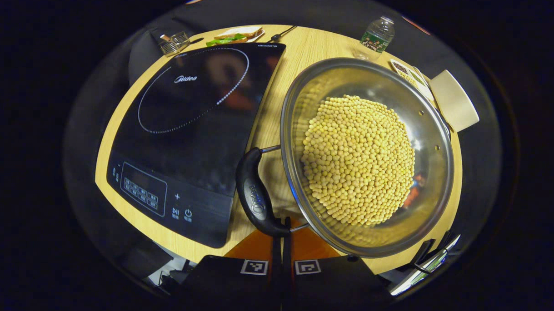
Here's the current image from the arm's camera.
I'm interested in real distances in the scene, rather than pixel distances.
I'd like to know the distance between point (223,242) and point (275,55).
Around 28.6 centimeters.

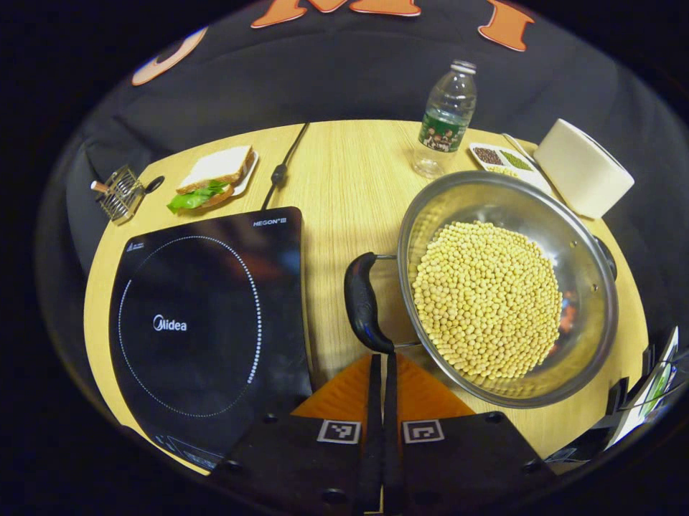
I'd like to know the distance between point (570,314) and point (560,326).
Around 2.2 centimeters.

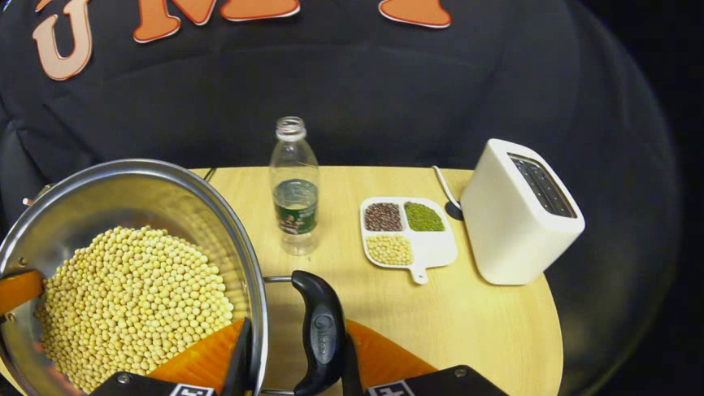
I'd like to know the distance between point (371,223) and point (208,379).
Around 35.7 centimeters.

